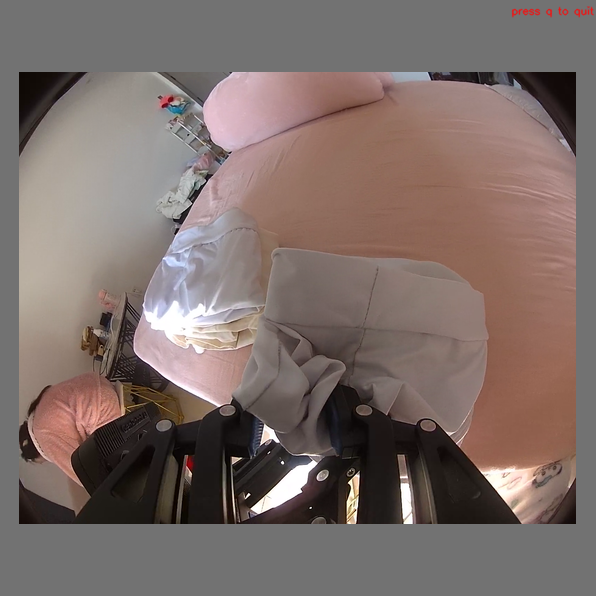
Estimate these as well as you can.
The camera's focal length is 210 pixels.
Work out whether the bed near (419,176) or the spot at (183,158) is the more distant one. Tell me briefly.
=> My answer is the spot at (183,158).
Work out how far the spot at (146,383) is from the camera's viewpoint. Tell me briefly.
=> It's roughly 116.8 cm from the lens.
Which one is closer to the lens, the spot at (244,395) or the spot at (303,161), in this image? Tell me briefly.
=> The spot at (244,395) is in front.
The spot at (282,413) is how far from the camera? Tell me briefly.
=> The spot at (282,413) sits about 8.5 cm away.
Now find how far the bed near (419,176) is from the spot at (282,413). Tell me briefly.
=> My estimate is 38.6 cm.
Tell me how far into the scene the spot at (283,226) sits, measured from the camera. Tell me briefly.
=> 38.8 cm or so.
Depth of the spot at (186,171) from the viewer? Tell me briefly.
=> Looks like 163.8 cm.
